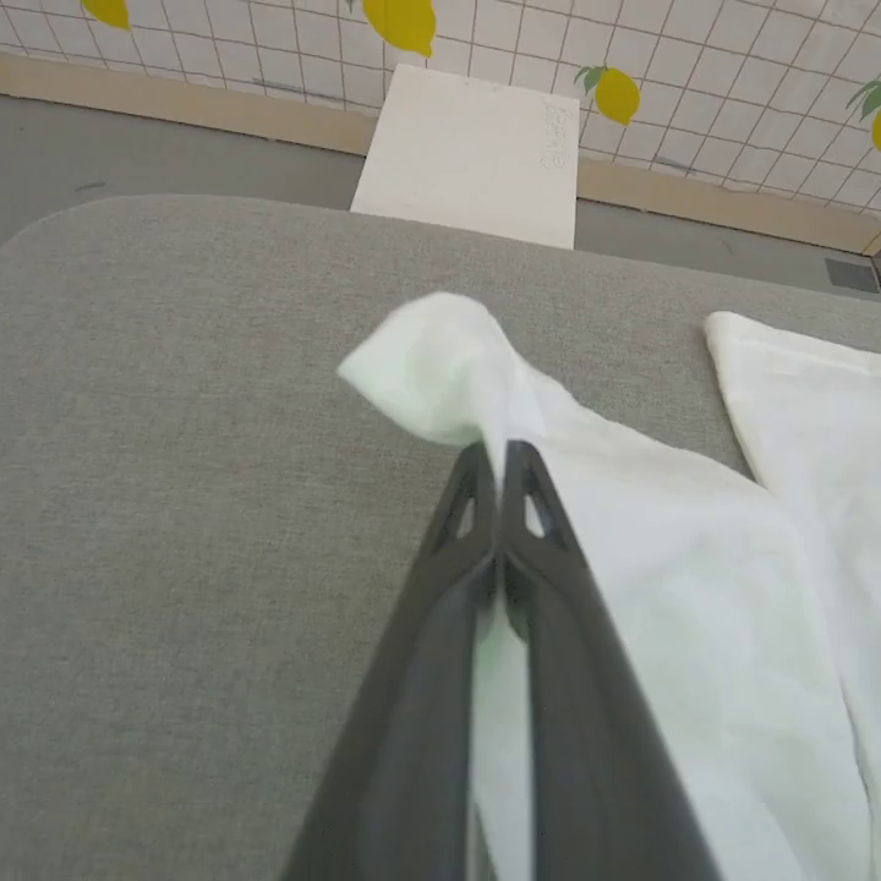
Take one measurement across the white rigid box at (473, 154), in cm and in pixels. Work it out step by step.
Actual span ≈ 22.1 cm
Edge pixels: (374, 137), (576, 173)
Span in pixels = √((576 - 374)² + (173 - 137)²) = 205 px
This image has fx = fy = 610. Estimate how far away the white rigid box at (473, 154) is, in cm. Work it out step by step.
Depth = focal length · actual span / span in pixels = 610 · 22.1 / 205 = 65.8 cm
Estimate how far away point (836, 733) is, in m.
0.179
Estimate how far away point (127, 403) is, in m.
0.232
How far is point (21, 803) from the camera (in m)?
0.167
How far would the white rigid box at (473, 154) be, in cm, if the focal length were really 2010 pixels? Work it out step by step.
Depth = focal length · actual span / span in pixels = 2010 · 22.1 / 205 = 216.7 cm
